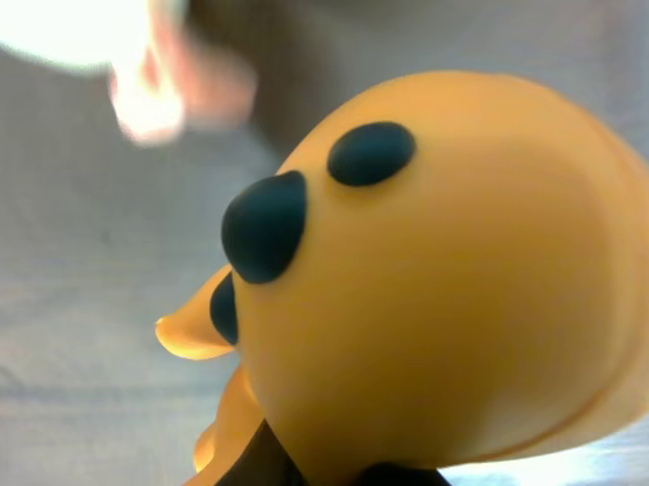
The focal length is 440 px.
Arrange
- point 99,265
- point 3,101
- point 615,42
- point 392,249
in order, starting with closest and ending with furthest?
point 392,249 → point 615,42 → point 3,101 → point 99,265

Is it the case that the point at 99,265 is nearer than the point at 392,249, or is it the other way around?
the point at 392,249

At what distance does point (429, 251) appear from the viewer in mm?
66

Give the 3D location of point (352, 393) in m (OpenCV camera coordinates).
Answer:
(0.004, 0.023, 0.067)

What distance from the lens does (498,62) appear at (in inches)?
7.18

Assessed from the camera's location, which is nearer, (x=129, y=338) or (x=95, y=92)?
(x=95, y=92)

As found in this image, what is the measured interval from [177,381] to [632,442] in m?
0.270

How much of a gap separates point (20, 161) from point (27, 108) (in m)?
0.026

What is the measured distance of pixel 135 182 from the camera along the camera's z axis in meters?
0.211

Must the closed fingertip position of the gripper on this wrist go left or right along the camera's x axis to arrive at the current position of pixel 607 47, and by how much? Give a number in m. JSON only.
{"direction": "right", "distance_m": 0.117}

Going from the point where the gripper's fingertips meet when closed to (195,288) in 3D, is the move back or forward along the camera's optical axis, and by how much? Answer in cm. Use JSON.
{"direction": "forward", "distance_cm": 13.6}

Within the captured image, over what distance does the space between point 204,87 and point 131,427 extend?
22.1cm

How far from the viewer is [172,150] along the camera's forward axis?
0.204 meters

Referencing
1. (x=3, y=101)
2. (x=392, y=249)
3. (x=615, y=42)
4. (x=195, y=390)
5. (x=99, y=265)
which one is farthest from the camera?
(x=195, y=390)

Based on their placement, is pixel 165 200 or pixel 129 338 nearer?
pixel 165 200

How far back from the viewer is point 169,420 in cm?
26.8

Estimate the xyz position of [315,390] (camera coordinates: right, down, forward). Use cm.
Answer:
(-0.1, 2.3, 6.9)

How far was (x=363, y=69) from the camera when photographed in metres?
0.186

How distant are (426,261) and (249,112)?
15.1 centimetres

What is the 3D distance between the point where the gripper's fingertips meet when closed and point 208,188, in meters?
0.141

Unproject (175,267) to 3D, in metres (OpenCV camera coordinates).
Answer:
(-0.077, 0.013, 0.227)

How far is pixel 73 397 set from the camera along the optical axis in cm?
26.4

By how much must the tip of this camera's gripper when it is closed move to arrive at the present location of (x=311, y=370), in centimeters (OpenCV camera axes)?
(-0.2, -1.4, -2.6)

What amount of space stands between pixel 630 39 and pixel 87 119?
236 mm

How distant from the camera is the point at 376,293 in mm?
66

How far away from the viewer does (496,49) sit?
18.1 centimetres
